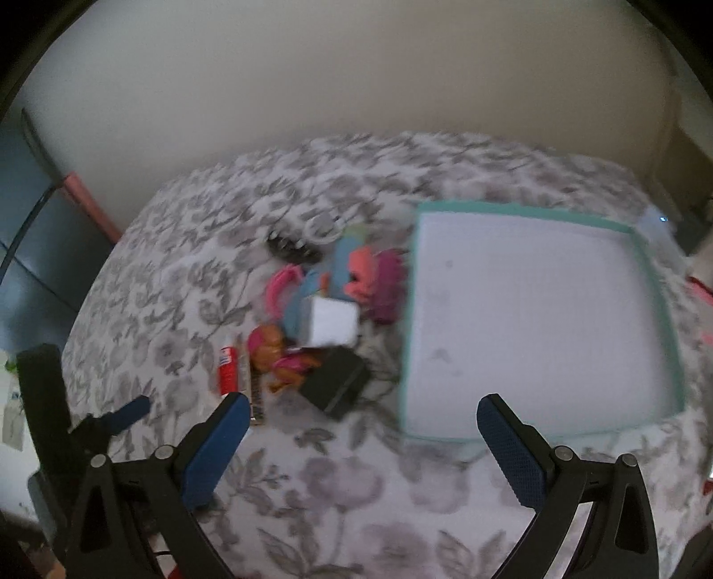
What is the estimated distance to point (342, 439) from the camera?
20.6cm

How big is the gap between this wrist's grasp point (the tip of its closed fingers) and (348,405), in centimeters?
8.9

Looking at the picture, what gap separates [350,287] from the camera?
240 millimetres

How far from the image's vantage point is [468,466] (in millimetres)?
173

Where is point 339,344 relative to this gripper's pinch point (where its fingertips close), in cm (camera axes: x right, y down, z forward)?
(-1.8, -1.3, 7.7)

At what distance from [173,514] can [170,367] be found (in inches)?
12.15

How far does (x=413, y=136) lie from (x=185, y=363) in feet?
1.645

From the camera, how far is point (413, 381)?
21.5 cm

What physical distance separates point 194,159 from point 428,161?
66.7cm

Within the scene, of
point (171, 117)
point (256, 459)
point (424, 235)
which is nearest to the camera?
point (256, 459)

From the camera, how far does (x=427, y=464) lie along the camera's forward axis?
182mm

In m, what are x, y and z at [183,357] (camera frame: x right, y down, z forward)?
(-0.216, 0.053, 0.281)

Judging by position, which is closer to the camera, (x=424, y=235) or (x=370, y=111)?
(x=424, y=235)

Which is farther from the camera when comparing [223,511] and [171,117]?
[171,117]

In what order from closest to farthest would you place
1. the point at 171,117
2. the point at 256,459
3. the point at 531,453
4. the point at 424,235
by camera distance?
1. the point at 531,453
2. the point at 256,459
3. the point at 424,235
4. the point at 171,117

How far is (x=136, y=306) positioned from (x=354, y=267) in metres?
0.405

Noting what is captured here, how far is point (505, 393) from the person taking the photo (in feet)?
0.627

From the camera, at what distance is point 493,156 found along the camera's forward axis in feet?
1.122

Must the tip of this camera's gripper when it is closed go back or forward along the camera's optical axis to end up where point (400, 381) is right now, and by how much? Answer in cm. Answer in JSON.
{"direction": "forward", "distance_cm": 9.1}

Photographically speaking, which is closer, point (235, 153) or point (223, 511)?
point (223, 511)

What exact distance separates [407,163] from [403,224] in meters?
0.141

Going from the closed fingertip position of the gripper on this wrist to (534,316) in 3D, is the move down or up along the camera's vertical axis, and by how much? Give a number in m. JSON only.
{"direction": "up", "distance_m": 0.034}

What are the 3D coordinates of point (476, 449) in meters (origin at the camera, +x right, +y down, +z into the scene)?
(0.088, 0.103, 0.179)

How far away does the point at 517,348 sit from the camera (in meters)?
0.206

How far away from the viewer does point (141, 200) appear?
780mm

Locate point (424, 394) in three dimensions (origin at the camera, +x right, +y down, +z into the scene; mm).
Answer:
(50, 64, 208)

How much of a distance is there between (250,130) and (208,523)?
729 mm
